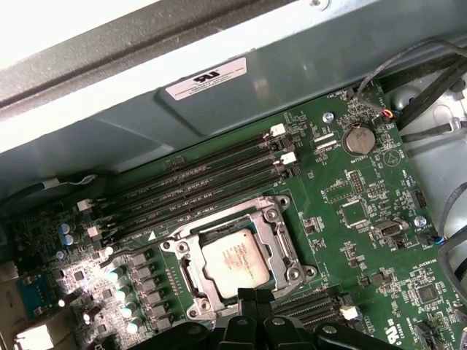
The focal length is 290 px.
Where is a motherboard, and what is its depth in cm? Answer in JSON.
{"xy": [302, 204], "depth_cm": 21.3}
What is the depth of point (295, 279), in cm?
20.7
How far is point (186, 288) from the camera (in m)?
0.219
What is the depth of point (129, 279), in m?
0.221
